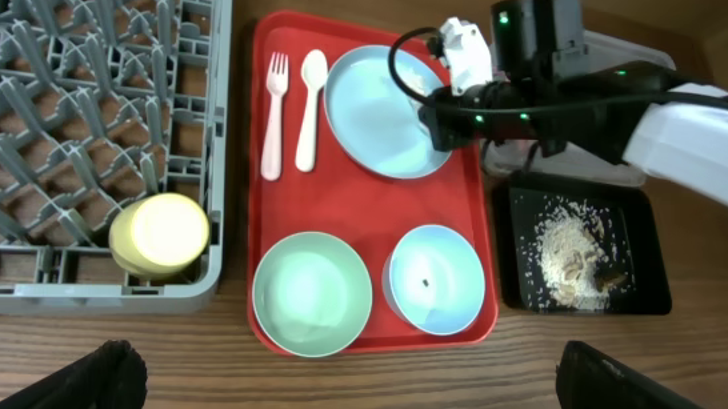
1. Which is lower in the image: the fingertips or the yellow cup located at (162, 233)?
the fingertips
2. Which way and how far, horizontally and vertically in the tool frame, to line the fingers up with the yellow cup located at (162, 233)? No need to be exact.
left: 14 centimeters, down: 9 centimeters
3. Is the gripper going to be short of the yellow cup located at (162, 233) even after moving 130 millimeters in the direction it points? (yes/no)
yes
